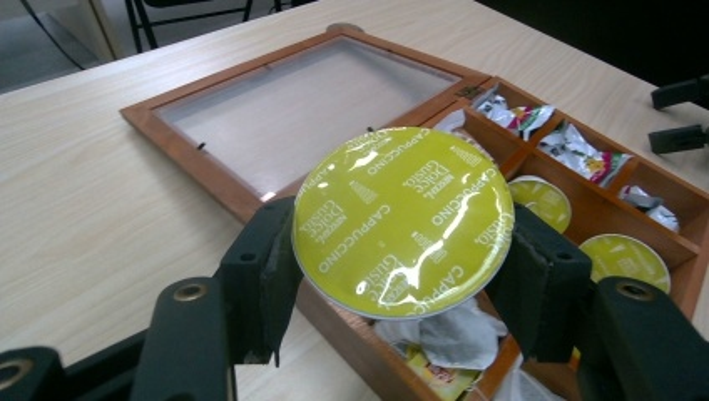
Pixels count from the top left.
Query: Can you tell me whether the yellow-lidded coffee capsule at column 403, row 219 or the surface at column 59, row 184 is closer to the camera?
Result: the yellow-lidded coffee capsule at column 403, row 219
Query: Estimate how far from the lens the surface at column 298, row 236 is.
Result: about 9.2 cm
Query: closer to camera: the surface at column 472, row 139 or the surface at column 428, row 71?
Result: the surface at column 472, row 139
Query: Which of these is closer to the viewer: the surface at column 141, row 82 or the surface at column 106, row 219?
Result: the surface at column 106, row 219
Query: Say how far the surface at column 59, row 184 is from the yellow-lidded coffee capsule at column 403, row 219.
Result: about 28.2 cm
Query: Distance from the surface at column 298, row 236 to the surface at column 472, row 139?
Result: about 23.3 cm
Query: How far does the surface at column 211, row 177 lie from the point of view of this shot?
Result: about 23.3 cm
